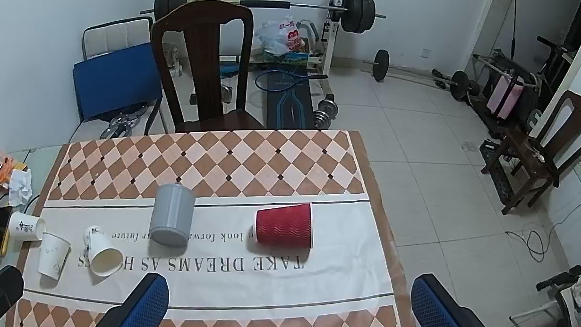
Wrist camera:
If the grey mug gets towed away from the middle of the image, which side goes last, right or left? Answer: Right
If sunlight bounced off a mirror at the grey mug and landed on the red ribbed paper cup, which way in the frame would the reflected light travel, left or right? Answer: Right
